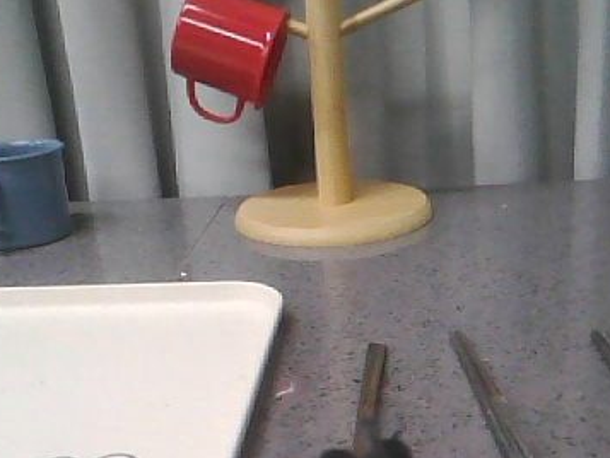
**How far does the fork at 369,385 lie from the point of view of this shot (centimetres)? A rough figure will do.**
Approx. 37 cm

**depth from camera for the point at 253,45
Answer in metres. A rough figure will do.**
Approx. 0.59 m

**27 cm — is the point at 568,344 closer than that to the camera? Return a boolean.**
False

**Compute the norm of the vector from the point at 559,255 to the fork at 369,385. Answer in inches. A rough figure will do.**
Approx. 8 in

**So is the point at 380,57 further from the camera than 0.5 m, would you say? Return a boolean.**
True

